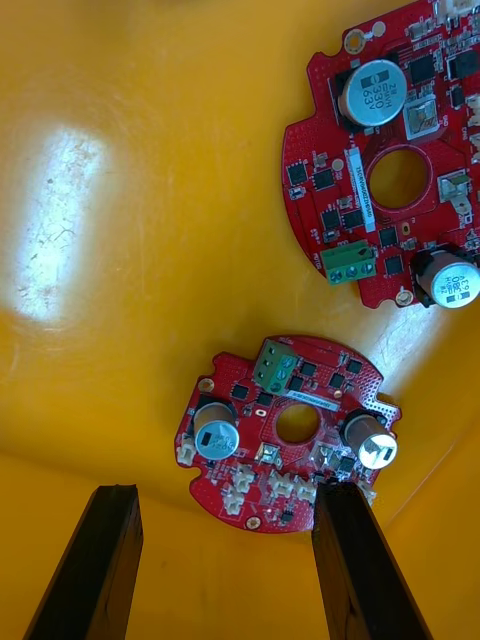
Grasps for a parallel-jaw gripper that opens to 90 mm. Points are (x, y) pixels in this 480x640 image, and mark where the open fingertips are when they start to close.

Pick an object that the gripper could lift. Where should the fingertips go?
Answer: [[336, 216], [351, 299]]

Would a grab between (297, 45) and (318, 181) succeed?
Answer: No

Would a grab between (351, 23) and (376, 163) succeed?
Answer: Yes

